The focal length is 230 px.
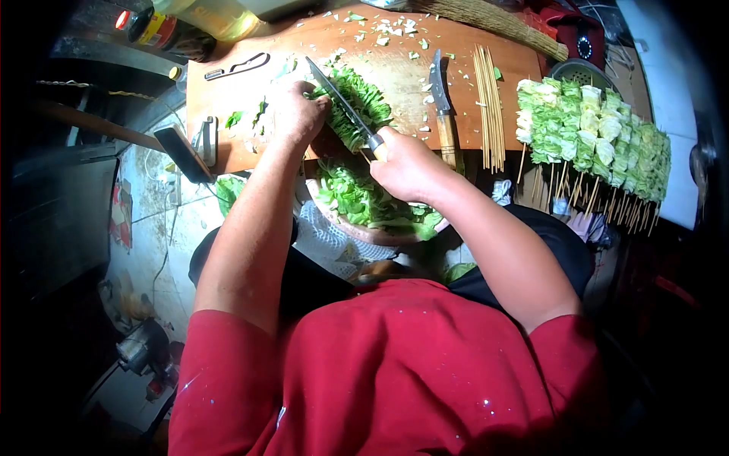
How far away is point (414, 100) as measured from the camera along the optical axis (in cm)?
35.9

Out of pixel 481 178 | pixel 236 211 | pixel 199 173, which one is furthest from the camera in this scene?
pixel 481 178

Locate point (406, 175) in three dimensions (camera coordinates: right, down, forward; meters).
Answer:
(0.042, -0.046, 0.246)

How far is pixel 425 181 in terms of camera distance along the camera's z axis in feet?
0.784

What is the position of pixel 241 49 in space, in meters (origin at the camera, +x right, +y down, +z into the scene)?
(-0.257, -0.347, 0.333)

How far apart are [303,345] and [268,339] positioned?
0.036 meters

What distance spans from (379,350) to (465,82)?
426 millimetres

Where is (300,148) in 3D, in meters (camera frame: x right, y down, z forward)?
(-0.083, -0.087, 0.274)

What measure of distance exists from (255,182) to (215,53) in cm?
39.2

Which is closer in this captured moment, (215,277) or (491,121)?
(215,277)

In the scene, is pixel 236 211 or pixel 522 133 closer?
pixel 236 211

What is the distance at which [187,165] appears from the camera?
40.6cm

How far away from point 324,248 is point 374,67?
1.438 ft

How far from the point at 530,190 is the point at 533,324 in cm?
43.5

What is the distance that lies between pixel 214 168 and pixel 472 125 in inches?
20.42

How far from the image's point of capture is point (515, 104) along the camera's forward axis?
33.8cm

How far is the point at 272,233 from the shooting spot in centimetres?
22.6

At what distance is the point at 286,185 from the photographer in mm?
256

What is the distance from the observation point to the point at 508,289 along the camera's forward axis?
21.6cm

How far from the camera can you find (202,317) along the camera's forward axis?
15.2 centimetres

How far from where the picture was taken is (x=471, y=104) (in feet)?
1.160

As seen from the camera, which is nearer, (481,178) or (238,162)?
(238,162)

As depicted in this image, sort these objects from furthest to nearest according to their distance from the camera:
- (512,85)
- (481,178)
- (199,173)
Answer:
(481,178), (199,173), (512,85)
